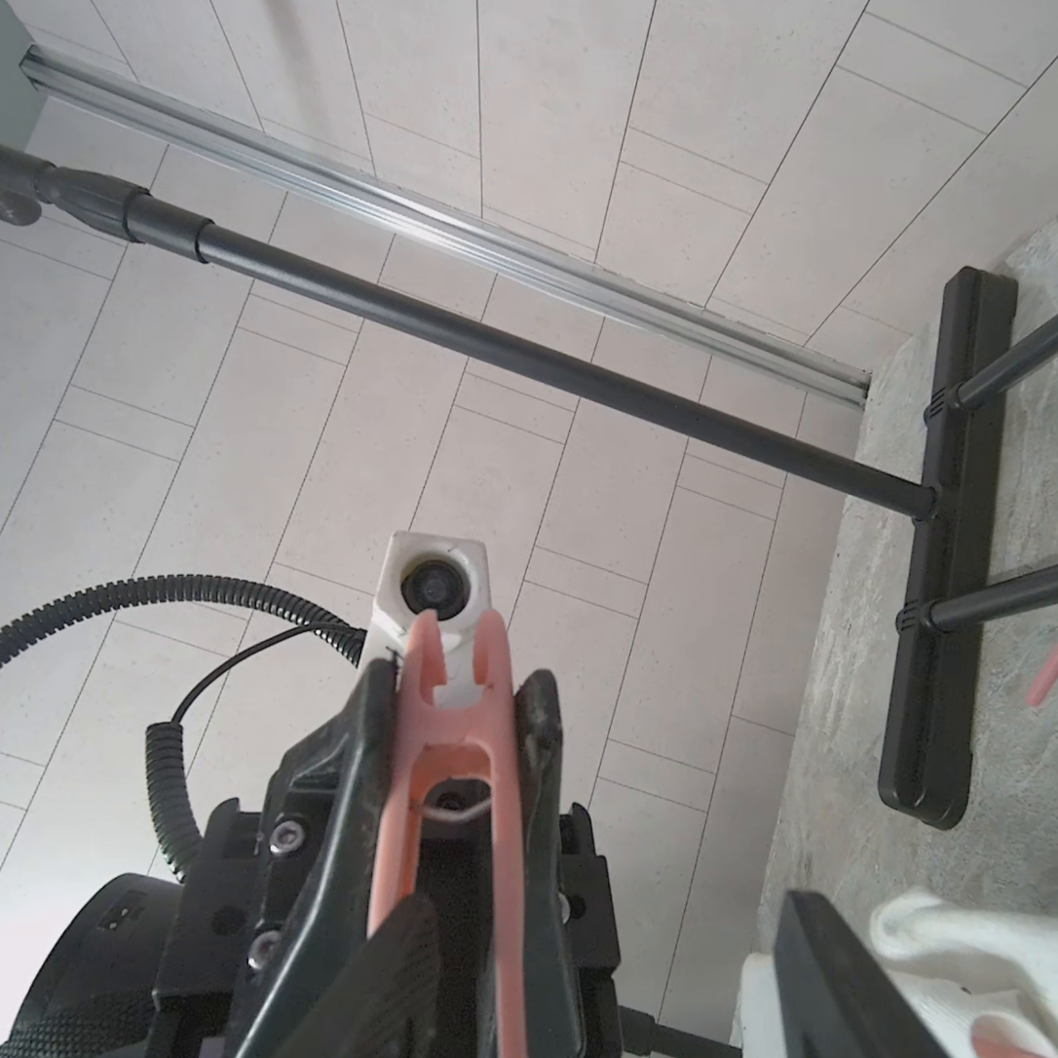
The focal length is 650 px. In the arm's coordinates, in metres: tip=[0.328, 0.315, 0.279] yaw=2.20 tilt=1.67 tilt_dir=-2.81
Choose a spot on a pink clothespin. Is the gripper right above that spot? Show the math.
Pink clothespin: pixel (452, 736)
Going straight down, the gripper lands: right of the image
Error right in the image ≈ 0.006 m (measured in the arm's xy plane; from this camera angle, the point appears left of the landing spot)
Error up in the image ≈ 0.022 m
Image right, in the arm's axes = (cos(yaw), sin(yaw)) = (cos(2.20), sin(2.20)) = (-0.589, 0.808)
Image up, in the arm's axes = (-sin(yaw), cos(yaw)) = (-0.808, -0.589)
Move = error right × image right + error up × image up = 0.006 × (-0.589, 0.808) + 0.022 × (-0.808, -0.589) = (-0.021, -0.008) m
Goal = tip + move = (0.328, 0.315) + (-0.021, -0.008) = (0.307, 0.307) m
Length of the move = √((-0.021)² + (-0.008)²) = 0.022 m
Lined up (within 0.02 m)? 0.022 ≥ 0.02, so no
